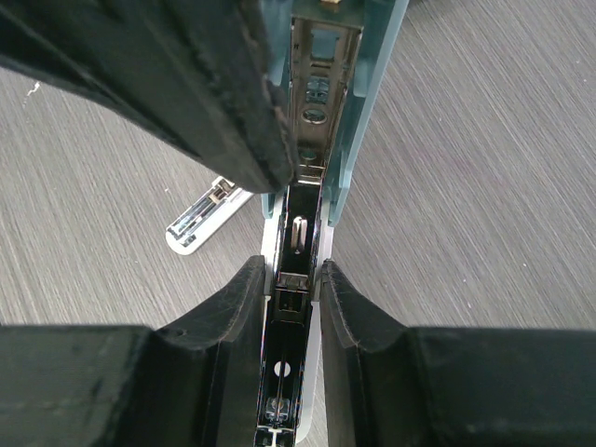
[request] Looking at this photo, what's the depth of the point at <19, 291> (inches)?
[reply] about 12.4 inches
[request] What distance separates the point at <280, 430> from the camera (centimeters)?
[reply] about 13.6 centimeters
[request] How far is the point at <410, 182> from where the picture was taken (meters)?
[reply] about 0.337 meters
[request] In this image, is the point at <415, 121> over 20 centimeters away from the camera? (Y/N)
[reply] Y
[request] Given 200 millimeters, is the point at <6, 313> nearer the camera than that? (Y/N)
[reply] N
